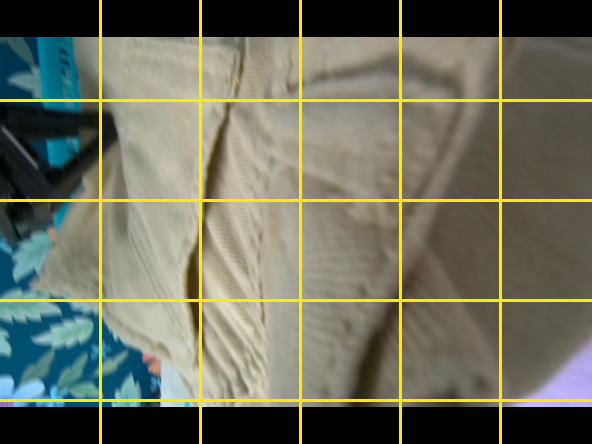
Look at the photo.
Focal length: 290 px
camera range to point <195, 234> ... 6 in
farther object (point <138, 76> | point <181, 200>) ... point <138, 76>
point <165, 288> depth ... 7 in
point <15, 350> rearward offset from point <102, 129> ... 9 in
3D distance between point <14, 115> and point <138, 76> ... 3 in
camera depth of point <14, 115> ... 7 in
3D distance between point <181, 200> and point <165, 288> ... 2 in
